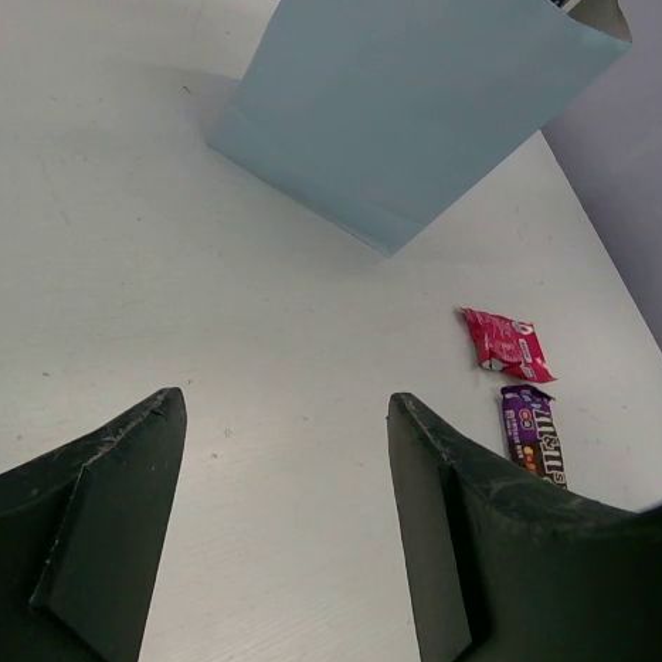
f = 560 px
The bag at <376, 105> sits 41.9 cm from the camera.
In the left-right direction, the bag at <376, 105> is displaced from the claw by 5.8 cm right.
